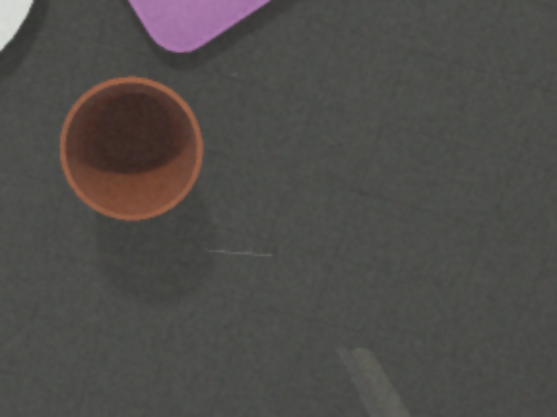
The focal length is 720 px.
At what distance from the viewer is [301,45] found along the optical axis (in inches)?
20.09

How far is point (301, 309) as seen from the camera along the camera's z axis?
55.4 centimetres

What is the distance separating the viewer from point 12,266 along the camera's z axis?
507 millimetres

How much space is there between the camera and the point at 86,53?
485 millimetres

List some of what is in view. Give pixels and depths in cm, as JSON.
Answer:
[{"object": "cup", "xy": [131, 148], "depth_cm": 50.0}]

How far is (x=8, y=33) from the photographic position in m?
0.45

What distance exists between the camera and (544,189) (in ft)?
1.85

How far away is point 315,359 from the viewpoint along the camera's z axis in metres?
0.56

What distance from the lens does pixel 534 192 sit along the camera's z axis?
564 millimetres
